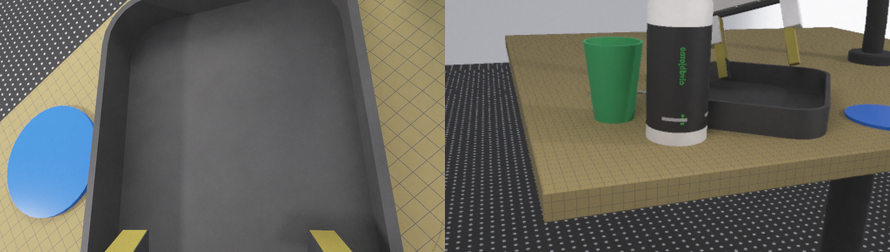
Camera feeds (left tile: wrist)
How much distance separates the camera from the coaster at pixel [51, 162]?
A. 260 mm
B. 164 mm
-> A.
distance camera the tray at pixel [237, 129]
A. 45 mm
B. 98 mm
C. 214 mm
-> C.
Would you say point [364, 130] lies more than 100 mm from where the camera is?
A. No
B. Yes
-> B.
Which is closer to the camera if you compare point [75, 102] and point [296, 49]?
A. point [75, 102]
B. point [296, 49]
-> B.
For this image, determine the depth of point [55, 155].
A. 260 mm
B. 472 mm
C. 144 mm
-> A.
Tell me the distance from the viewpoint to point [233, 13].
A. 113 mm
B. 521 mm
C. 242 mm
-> C.
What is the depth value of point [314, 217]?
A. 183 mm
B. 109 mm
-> A.
